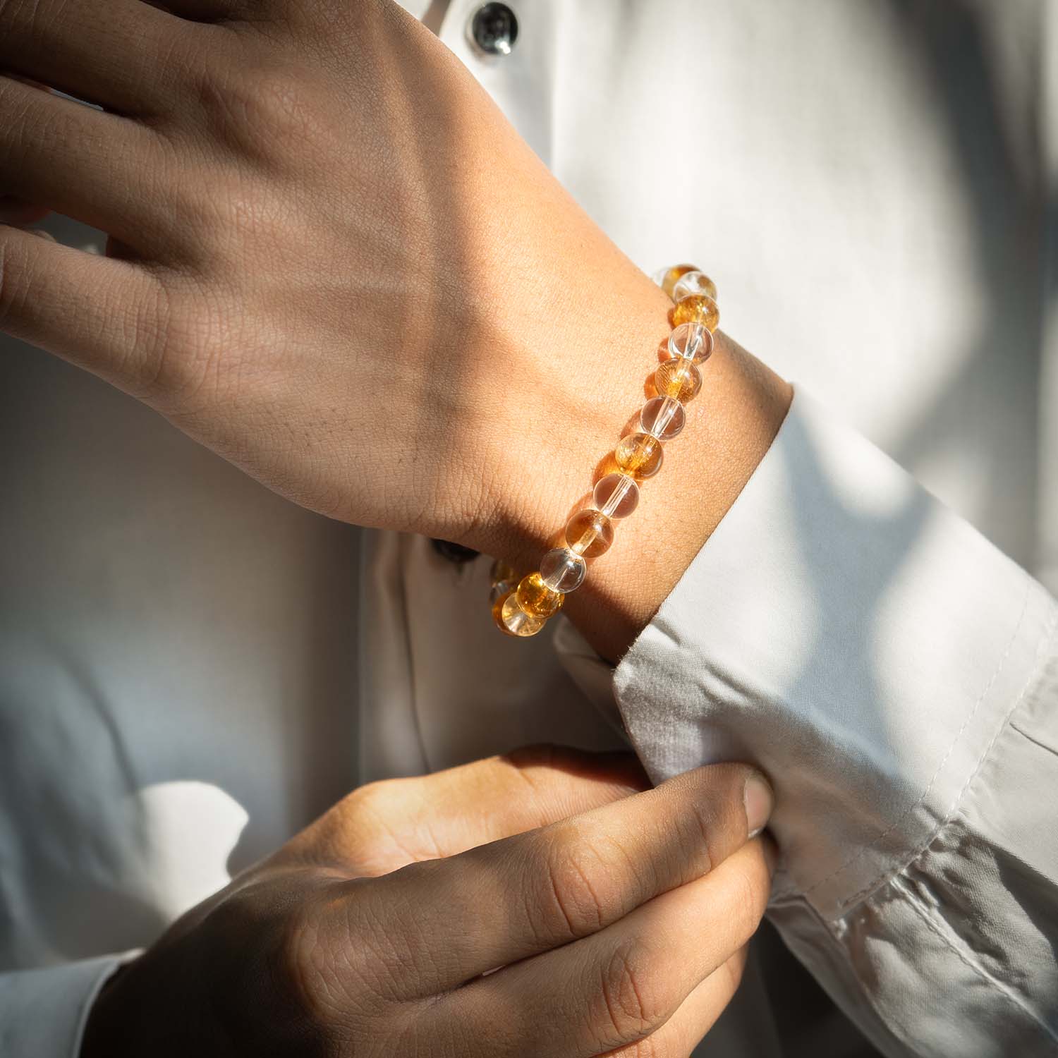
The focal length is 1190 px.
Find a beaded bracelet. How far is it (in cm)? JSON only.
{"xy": [628, 455], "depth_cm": 20.5}
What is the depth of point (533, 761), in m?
0.228
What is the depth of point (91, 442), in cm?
26.5
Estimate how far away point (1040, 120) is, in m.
0.236
